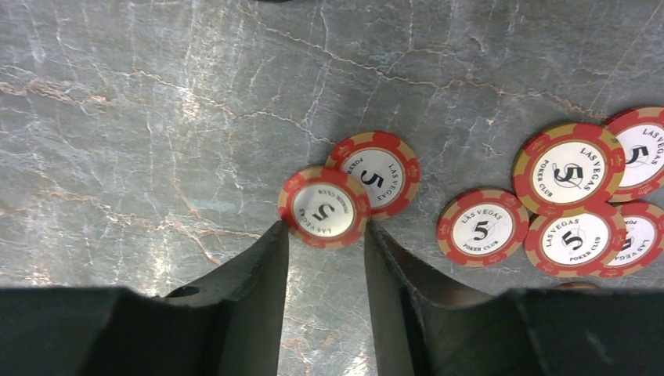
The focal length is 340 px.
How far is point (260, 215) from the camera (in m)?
0.152
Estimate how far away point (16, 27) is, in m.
0.122
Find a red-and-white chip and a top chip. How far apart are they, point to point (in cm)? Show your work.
Red-and-white chip: pixel (482, 223), depth ≈ 14.8 cm
Top chip: pixel (372, 156), depth ≈ 13.6 cm
Difference across the image ≈ 5.8 cm
Depth difference = 14.8 - 13.6 = 1.2 cm
Distance = sqrt(difference across the image^2 + depth difference^2) = sqrt(5.8^2 + 1.2^2) = 5.9 cm
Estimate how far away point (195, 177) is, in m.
0.145
